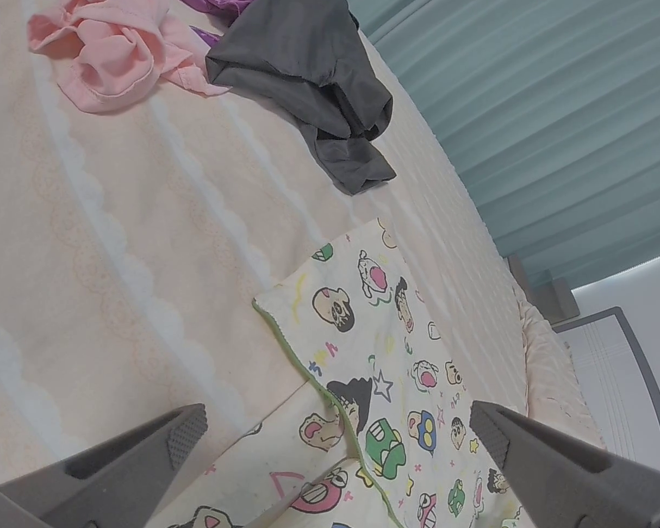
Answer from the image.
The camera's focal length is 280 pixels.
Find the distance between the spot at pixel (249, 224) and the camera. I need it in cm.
About 20.4cm.

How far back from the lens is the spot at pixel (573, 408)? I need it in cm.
64.0cm or so.

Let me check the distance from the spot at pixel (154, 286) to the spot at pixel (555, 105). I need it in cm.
They're about 160.3cm apart.

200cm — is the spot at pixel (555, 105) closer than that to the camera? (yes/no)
yes

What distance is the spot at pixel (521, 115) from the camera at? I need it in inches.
I'd estimate 42.4in.

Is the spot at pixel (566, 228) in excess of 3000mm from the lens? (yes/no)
no

